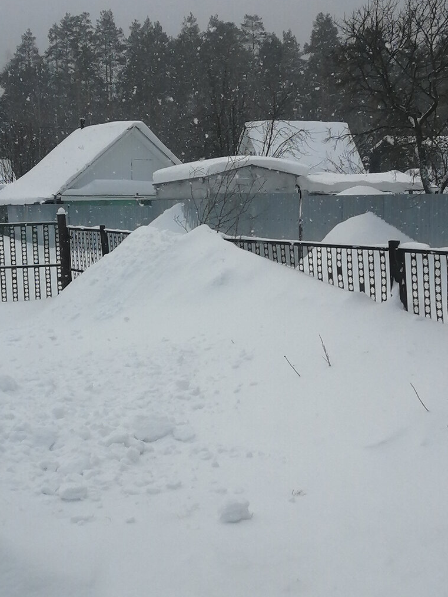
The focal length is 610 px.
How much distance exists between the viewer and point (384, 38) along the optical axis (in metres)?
22.8

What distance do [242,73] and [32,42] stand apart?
102 feet

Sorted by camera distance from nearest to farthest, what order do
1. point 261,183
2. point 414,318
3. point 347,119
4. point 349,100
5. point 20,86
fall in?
1. point 414,318
2. point 261,183
3. point 349,100
4. point 347,119
5. point 20,86

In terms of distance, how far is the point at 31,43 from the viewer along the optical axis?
225 feet

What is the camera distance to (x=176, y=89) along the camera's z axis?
53.2m

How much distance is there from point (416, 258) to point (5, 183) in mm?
43388

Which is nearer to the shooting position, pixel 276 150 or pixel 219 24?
pixel 276 150

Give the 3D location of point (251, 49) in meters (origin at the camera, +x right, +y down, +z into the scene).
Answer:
(2.71, -24.37, 59.46)

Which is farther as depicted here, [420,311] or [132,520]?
[420,311]

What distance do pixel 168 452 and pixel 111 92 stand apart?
58085mm

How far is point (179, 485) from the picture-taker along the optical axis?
3.91 meters

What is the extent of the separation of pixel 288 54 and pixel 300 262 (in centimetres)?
5431

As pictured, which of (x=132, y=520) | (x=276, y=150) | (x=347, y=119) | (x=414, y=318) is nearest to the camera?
(x=132, y=520)

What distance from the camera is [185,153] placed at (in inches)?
1890

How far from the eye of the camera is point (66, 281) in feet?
37.7

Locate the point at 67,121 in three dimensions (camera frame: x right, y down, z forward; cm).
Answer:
(-1467, -1657, 5700)

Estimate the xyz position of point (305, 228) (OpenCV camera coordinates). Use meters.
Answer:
(2.44, -2.10, 18.35)

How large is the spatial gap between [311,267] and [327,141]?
90.6 feet

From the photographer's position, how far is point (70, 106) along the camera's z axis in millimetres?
57279

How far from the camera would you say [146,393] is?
536 cm

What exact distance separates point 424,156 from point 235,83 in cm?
2834

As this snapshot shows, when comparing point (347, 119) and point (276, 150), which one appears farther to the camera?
point (347, 119)

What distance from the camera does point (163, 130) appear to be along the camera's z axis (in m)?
50.5
